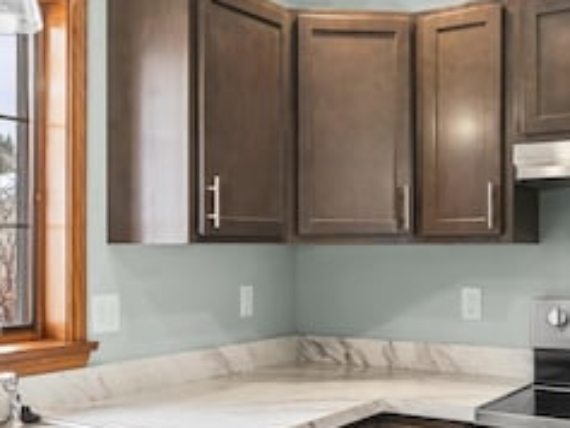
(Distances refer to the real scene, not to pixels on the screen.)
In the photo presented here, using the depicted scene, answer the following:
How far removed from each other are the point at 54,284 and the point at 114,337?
10.6 inches

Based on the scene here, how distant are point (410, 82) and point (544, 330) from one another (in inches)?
37.2

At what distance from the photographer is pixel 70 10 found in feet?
8.40

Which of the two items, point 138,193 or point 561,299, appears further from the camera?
point 561,299

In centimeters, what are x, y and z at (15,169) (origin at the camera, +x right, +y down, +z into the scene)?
(-78, -13, 251)

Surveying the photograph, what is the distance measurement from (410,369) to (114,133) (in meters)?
1.48

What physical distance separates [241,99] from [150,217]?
473mm

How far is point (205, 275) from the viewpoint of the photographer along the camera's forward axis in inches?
123

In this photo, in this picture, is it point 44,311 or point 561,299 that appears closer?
point 44,311

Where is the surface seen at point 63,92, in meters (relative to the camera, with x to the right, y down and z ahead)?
(-0.65, -0.36, 2.54)

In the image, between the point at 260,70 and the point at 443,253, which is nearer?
the point at 260,70

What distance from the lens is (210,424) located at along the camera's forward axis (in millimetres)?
2288

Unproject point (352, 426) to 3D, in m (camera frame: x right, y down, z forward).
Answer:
(0.19, 0.62, 2.63)

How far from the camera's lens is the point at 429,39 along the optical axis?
311cm

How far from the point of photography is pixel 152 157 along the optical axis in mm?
2607

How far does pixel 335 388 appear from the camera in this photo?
294 cm

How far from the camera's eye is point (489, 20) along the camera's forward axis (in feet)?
9.92

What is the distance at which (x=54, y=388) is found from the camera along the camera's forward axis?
2.40 m

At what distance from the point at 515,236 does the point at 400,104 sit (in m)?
0.57

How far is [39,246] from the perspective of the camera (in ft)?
8.33

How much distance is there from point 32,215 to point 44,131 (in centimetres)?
25
